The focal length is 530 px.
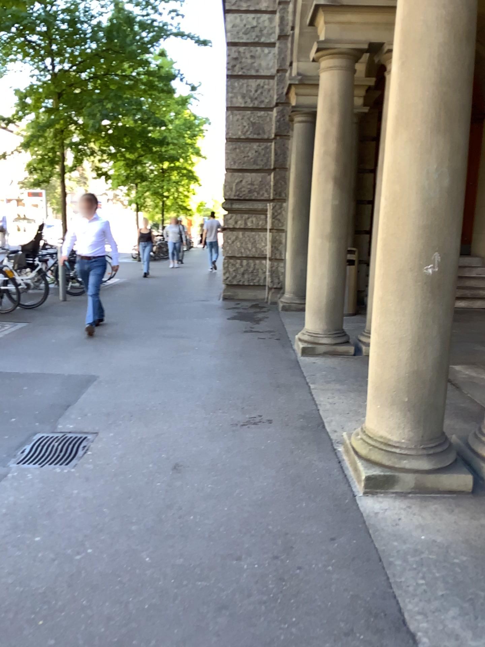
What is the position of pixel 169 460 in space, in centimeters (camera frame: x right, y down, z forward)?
(-45, 84, 324)

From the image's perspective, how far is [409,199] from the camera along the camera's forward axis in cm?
268

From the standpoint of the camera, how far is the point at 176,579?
2135mm

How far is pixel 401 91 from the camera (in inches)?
102

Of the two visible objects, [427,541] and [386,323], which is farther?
[386,323]

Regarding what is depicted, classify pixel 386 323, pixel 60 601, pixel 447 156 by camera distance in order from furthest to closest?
pixel 386 323 → pixel 447 156 → pixel 60 601

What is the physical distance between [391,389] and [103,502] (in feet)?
5.31

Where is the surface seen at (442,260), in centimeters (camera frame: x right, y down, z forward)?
(100, -31, 266)

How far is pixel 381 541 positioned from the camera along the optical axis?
2375 mm

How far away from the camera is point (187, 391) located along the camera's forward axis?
4535 millimetres

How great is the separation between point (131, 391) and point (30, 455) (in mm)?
1334

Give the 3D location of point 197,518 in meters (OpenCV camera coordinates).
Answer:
(-0.23, 0.96, 2.58)

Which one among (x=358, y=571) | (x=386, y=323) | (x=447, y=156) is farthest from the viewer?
(x=386, y=323)

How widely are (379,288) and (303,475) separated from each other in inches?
44.5

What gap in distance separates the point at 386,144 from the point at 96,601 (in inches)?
96.1

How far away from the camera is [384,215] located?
271 centimetres

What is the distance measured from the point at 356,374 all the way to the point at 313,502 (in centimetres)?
237

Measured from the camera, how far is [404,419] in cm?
284

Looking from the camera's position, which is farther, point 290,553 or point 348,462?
point 348,462

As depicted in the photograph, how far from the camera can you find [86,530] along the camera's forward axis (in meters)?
2.47

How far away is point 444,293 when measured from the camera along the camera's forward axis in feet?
8.89

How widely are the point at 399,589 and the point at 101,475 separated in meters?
1.73
